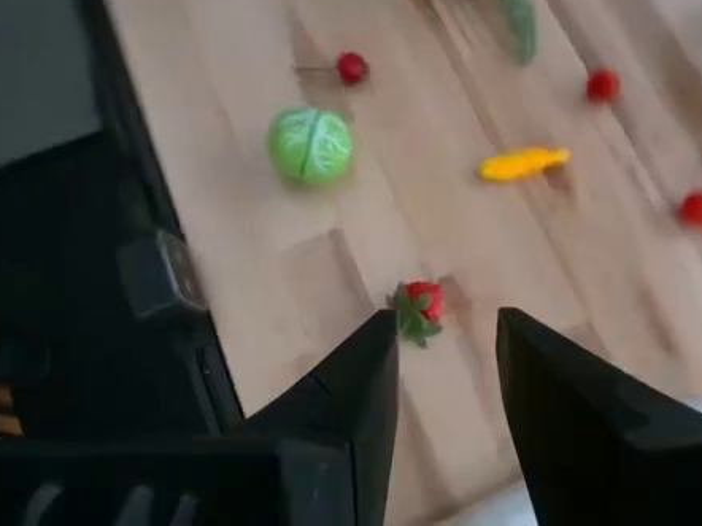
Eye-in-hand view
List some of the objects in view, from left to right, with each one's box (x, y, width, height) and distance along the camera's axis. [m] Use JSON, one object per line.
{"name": "red cherry", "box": [337, 52, 33, 34], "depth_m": 0.357}
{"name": "small red fruit", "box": [391, 281, 52, 67], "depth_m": 0.300}
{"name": "red strawberry", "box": [407, 281, 36, 43], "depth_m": 0.303}
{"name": "yellow carrot", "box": [480, 148, 92, 33], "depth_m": 0.354}
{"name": "red cherry", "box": [586, 68, 35, 35], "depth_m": 0.371}

